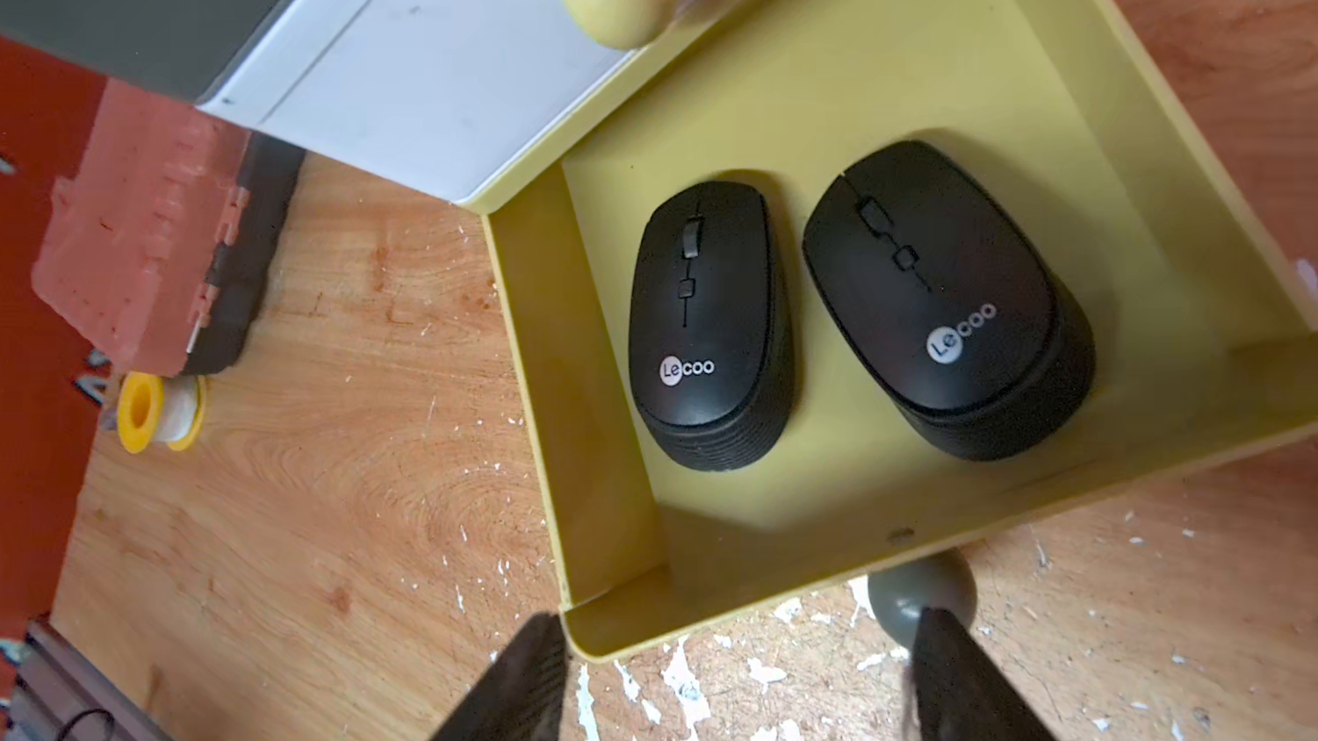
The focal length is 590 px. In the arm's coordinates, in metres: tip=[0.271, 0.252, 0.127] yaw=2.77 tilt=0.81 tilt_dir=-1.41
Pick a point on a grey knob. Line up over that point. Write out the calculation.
Grey knob: at (917, 588)
Where the gripper would land: (854, 582)
Error right in the picture: about 0.010 m
Error up in the picture: about -0.004 m
Picture right, in the arm's axes = (cos(yaw), sin(yaw)) = (cos(2.77), sin(2.77)) = (-0.932, 0.363)
Picture up, in the arm's axes = (-sin(yaw), cos(yaw)) = (-0.363, -0.932)
Move = error right * picture right + error up * picture up = 0.010 * (-0.932, 0.363) + (-0.004) * (-0.363, -0.932) = (-0.008, 0.007) m
New position = tip + move = (0.271, 0.252) + (-0.008, 0.007) = (0.263, 0.259) m
Distance to move = sqrt((-0.008)^2 + 0.007^2) = 0.011 m
Lined up before the move (within 0.02 m)? 0.011 < 0.02, so yes
